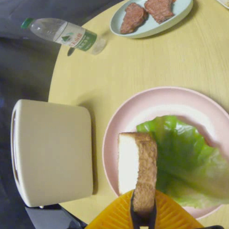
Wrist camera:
Looking through the camera, the leafy greens seen at (192, 162) is about 154 mm away.
Comparing the pink plate seen at (168, 102) with the cream toaster seen at (53, 151), the nearer to the camera is the pink plate.
As the crow flies, the pink plate seen at (168, 102) to the cream toaster seen at (53, 151) is 218 mm.
In this image, the depth of pixel (147, 106) is roughly 224 mm.
Measured point to point, pixel (66, 129) and the leafy greens seen at (192, 162) are 229 mm apart.
Of pixel (209, 121) and pixel (121, 49), the one sitting further away is pixel (121, 49).
Looking through the camera, pixel (66, 129) is about 285 mm away.
From the viewpoint of this photo, pixel (90, 155) is 316 mm away.
